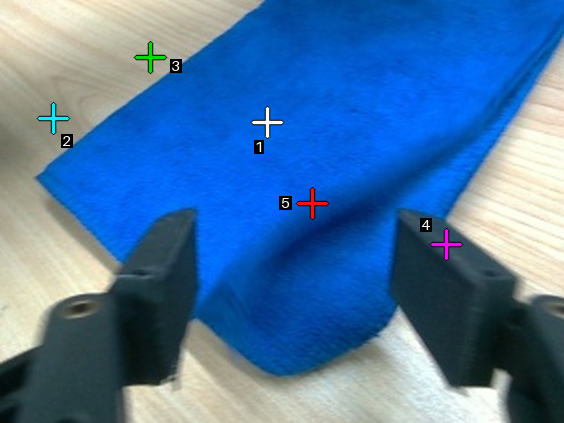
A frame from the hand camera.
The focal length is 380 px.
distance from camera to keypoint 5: 14.7 centimetres
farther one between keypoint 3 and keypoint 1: keypoint 3
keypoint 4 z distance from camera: 8.0 centimetres
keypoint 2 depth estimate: 20.0 centimetres
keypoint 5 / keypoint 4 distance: 7.2 centimetres
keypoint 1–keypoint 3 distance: 9.4 centimetres
